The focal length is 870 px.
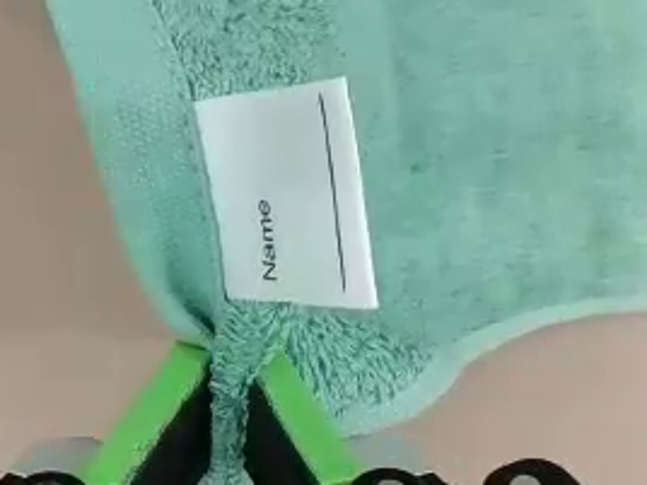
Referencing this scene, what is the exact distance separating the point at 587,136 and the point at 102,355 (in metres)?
0.197

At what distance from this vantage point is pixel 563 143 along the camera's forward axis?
0.320 meters

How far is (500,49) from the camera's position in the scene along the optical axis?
0.306 m

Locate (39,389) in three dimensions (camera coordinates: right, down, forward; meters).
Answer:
(-0.103, 0.056, 0.309)

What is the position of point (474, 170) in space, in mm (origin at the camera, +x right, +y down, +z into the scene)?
(55, -26, 315)

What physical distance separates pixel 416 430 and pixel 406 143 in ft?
0.387

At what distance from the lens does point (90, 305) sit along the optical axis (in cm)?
30.4

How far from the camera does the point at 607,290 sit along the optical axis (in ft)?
1.137

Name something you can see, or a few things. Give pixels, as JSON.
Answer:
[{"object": "white label", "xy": [286, 191]}]

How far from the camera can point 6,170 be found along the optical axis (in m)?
0.284

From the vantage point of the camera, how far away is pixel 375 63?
293mm

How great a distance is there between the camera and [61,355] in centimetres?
30.8

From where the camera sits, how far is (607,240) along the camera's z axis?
13.29 inches

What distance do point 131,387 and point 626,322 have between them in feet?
0.670

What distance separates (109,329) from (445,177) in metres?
0.132
